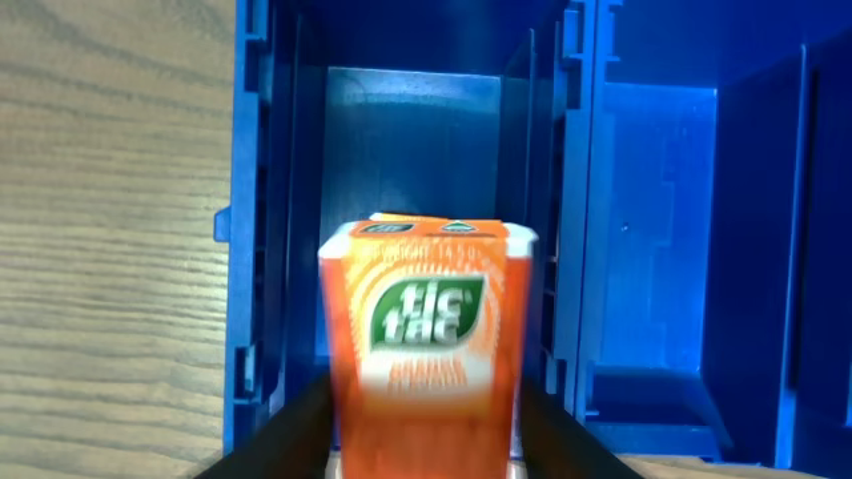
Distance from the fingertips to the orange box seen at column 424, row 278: three centimetres.
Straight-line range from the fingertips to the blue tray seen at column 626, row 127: seventeen centimetres.
